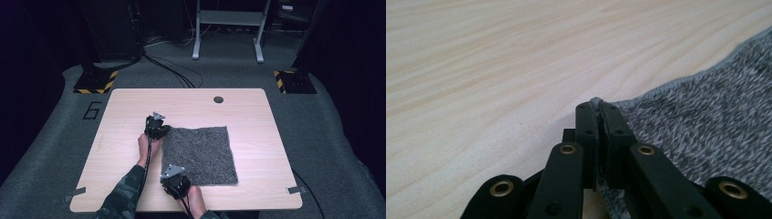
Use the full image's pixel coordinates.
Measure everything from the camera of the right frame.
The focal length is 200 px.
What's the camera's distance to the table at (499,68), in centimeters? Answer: ~14.3 cm
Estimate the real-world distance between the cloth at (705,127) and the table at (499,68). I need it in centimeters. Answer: ~13.7 cm
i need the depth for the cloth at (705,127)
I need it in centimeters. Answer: ~10.7 cm
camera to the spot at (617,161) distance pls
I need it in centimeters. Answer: ~7.9 cm
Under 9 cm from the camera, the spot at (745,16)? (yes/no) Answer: no
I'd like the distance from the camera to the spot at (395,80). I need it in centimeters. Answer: ~13.5 cm
